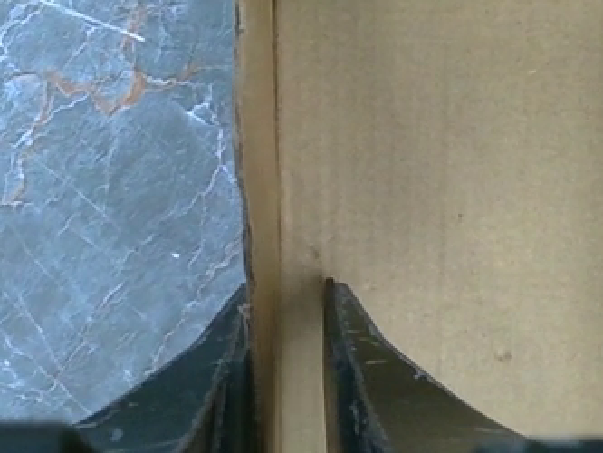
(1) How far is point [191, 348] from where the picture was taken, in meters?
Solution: It's roughly 0.108 m from the lens.
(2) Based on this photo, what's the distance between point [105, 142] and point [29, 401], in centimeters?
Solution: Roughly 8.5 cm in a straight line.
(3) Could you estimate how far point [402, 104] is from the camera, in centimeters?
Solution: Approximately 14.7 cm.
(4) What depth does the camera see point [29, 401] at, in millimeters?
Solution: I'd say 215 mm.
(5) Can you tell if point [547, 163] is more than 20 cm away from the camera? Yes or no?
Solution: no
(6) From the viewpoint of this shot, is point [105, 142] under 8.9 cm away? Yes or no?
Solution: no
